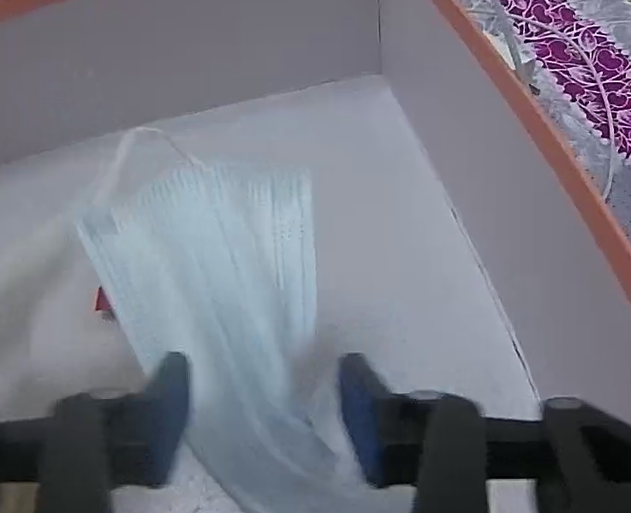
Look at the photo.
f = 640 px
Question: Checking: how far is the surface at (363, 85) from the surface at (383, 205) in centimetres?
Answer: roughly 10.4 cm

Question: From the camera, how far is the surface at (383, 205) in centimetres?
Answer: roughly 34.8 cm

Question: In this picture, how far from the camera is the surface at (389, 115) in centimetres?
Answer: roughly 38.8 cm

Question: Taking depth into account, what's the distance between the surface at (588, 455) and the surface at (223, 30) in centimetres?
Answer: roughly 34.3 cm

